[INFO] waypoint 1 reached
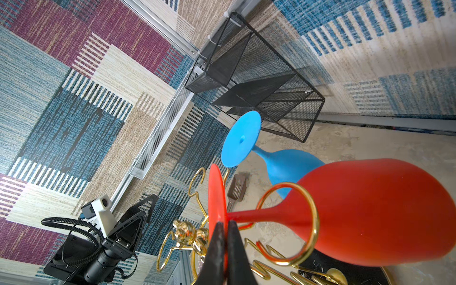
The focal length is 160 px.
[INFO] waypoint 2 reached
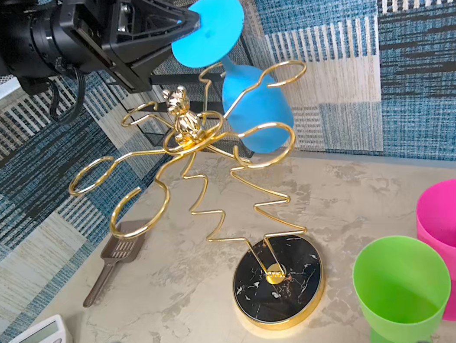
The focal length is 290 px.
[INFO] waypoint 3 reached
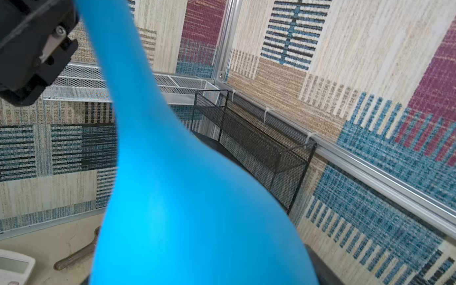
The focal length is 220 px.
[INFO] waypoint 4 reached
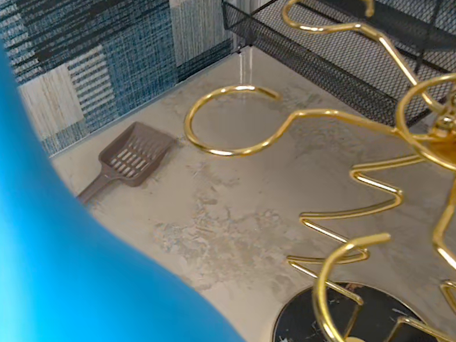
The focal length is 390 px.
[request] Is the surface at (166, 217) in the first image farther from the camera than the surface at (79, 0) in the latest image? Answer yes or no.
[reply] Yes.
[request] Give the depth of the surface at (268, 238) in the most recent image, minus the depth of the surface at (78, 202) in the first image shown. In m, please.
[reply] -0.098 m.
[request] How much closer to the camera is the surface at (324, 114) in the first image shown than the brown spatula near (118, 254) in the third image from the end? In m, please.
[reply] 0.172 m.
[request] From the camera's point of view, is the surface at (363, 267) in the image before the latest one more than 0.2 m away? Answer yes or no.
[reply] Yes.
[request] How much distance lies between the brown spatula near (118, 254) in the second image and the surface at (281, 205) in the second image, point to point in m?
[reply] 0.380 m.
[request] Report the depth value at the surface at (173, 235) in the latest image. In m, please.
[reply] 0.524 m.
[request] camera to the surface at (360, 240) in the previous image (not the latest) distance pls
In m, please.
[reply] 0.502 m.
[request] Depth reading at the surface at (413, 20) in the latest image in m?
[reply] 0.584 m.
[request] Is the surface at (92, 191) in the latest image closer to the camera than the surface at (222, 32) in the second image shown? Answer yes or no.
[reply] No.
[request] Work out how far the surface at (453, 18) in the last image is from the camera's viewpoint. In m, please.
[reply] 0.565 m.
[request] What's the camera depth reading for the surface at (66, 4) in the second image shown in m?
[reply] 0.278 m.
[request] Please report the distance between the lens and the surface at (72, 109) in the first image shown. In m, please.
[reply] 0.565 m.
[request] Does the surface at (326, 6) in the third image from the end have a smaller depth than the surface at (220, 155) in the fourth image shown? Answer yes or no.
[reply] Yes.
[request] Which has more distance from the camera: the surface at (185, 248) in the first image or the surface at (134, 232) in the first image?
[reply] The surface at (134, 232) in the first image.
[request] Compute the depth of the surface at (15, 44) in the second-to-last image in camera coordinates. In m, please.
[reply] 0.112 m.
